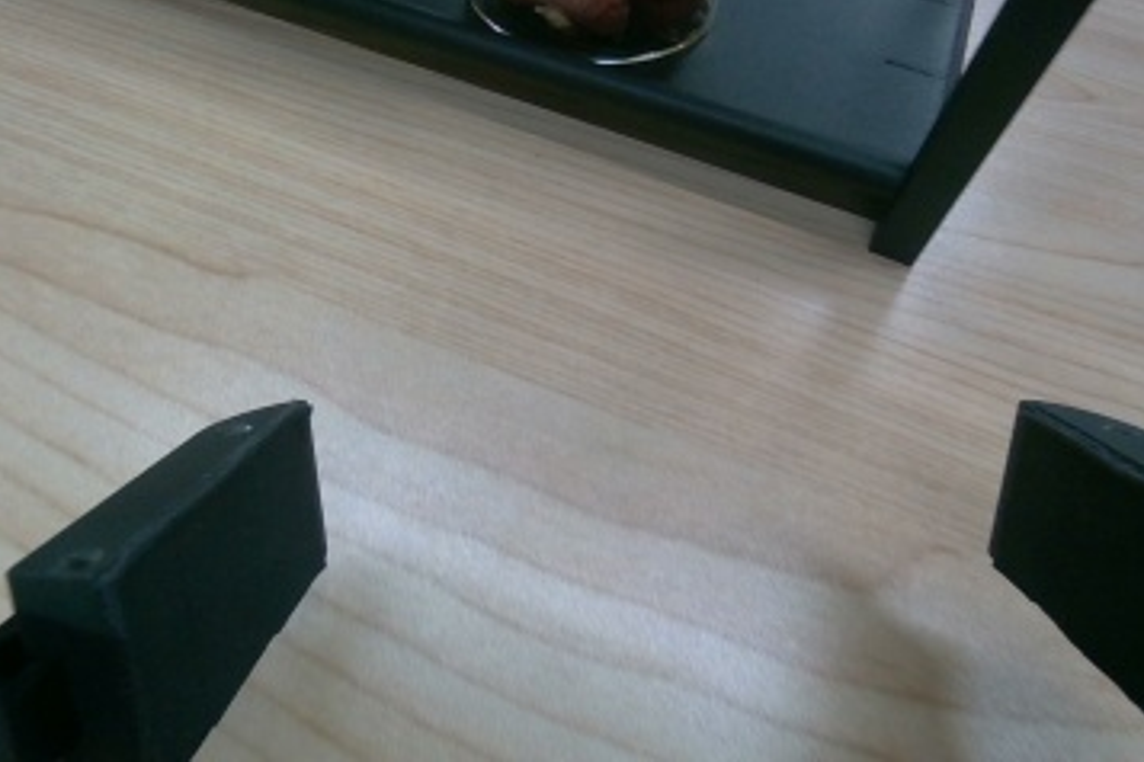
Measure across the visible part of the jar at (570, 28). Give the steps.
Actual size ≈ 5.4 cm
Edge pixels: (491, 28), (709, 28)
Size in pixels = 709 - 491 = 218 px
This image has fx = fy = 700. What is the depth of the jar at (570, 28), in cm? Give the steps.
Distance from the camera = focal length · actual size / size in pixels = 700 · 5.4 / 218 = 17.3 cm
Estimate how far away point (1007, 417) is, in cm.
13.2
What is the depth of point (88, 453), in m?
0.111
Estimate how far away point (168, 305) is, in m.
0.128
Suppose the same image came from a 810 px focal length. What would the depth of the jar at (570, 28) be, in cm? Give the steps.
Distance from the camera = focal length · actual size / size in pixels = 810 · 5.4 / 218 = 20.1 cm
